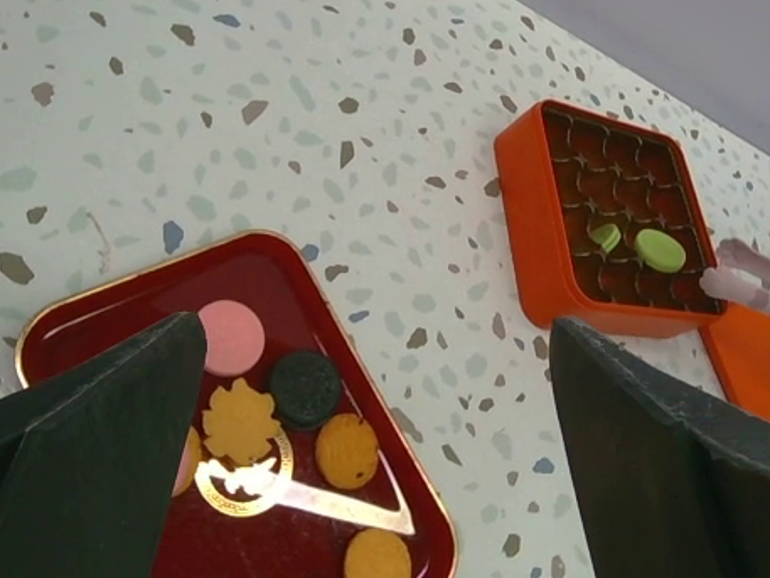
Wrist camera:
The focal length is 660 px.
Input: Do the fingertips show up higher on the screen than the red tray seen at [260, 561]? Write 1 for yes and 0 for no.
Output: 1
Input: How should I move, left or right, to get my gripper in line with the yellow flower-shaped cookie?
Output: left
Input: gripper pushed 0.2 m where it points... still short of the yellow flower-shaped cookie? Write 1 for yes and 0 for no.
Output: 0
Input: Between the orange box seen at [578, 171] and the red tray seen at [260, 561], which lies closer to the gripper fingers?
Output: the red tray
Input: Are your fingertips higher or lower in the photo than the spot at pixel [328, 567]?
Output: higher
